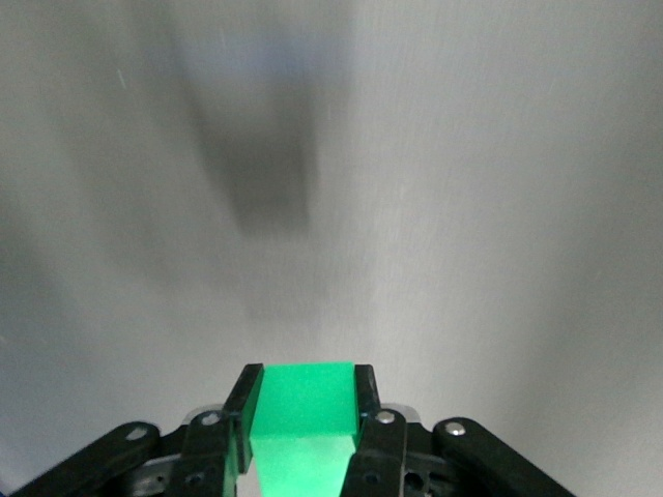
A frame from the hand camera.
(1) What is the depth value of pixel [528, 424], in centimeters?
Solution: 30.5 cm.
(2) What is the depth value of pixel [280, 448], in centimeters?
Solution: 12.5 cm.
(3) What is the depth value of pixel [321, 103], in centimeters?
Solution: 17.3 cm.
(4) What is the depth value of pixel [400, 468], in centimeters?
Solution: 8.9 cm.
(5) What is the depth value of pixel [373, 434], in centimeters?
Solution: 10.8 cm.
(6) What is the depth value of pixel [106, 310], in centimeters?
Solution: 22.9 cm.
